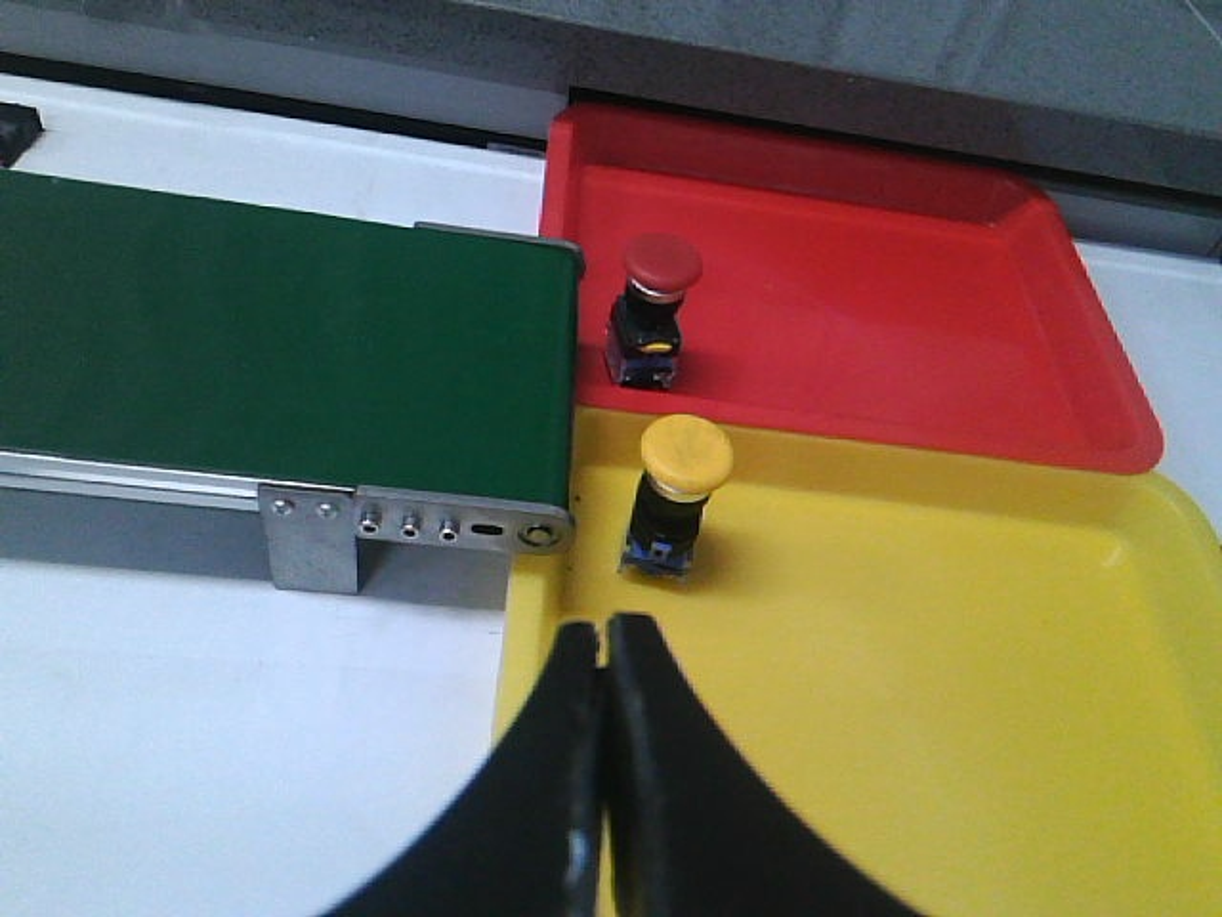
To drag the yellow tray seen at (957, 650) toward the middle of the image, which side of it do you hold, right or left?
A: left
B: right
A

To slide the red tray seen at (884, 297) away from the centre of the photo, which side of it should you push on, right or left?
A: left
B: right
A

